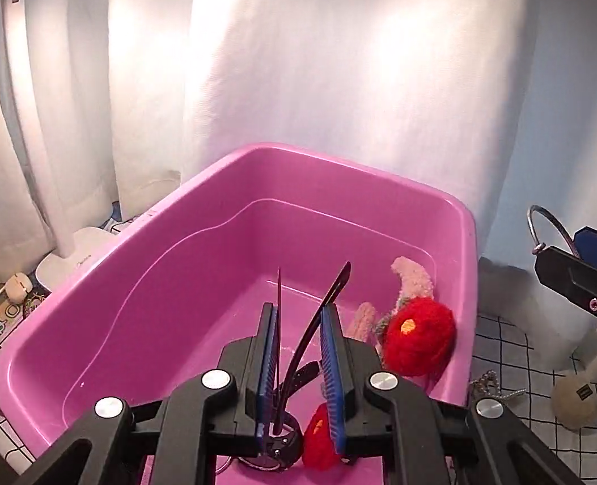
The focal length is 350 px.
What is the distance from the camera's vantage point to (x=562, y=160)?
301mm

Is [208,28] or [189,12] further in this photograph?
[189,12]

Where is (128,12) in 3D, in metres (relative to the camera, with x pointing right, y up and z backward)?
(-0.202, 0.268, -0.308)

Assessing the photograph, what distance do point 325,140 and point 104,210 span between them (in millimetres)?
379

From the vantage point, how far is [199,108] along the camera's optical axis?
30.1 centimetres

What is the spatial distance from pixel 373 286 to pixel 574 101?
32.0 cm

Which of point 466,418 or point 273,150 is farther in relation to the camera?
point 273,150

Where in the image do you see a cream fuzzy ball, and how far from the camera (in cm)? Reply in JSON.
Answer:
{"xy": [574, 400], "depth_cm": 29.3}

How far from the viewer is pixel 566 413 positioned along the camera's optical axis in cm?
29.3

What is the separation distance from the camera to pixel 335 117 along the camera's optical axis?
37.1 cm

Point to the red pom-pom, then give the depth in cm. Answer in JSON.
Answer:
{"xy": [418, 337], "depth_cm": 18.6}

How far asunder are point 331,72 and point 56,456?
1.236 ft

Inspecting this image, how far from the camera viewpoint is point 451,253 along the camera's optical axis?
0.286 meters

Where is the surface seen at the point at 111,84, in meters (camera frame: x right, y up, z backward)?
(-0.237, 0.197, -0.361)

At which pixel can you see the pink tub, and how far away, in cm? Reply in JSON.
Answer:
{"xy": [413, 181], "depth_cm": 32.9}

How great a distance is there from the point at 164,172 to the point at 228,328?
0.263 meters

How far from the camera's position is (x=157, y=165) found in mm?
486

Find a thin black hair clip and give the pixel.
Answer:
(306, 340)

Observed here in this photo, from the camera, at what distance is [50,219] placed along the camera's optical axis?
381mm

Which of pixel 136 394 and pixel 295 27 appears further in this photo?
pixel 295 27

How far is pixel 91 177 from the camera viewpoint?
1.518 feet
